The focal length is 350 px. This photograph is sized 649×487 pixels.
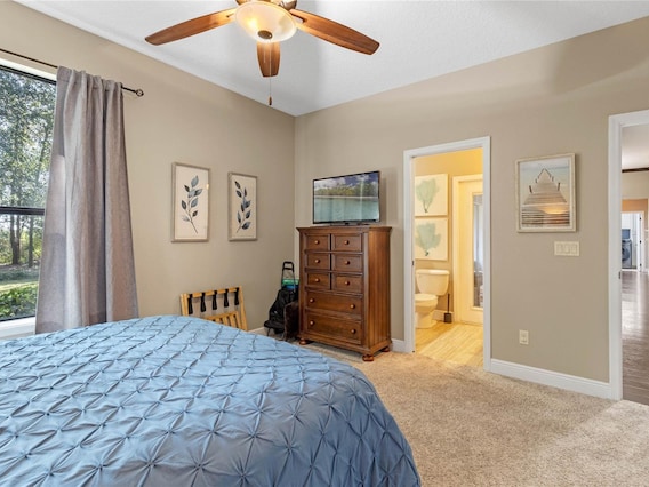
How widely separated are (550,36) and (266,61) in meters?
2.27

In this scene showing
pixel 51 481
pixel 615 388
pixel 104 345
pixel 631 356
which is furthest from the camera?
pixel 631 356

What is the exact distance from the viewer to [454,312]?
4887 mm

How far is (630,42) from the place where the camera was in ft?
8.18

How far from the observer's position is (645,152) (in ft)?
21.9

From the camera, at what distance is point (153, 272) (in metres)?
3.21

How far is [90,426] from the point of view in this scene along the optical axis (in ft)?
3.15

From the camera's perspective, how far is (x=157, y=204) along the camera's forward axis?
3.23 meters

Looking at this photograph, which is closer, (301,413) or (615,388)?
(301,413)

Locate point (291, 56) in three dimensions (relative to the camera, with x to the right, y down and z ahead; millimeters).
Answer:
(-284, -1660, 3111)

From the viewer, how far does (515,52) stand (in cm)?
294

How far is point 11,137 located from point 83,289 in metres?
1.17

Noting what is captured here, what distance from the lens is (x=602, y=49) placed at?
102 inches

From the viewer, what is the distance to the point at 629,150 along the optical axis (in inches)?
253

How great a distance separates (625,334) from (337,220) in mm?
3686

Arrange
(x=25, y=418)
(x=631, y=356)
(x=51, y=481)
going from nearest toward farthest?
(x=51, y=481), (x=25, y=418), (x=631, y=356)

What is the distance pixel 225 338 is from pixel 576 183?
2845 mm

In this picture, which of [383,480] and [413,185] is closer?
[383,480]

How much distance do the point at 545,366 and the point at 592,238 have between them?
112 centimetres

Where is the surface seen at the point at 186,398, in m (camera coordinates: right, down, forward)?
(-0.42, 0.48, 1.10)

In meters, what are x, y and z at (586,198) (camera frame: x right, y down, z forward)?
(2.08, -0.36, 2.69)

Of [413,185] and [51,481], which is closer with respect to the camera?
[51,481]

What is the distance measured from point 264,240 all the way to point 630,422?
3612 millimetres
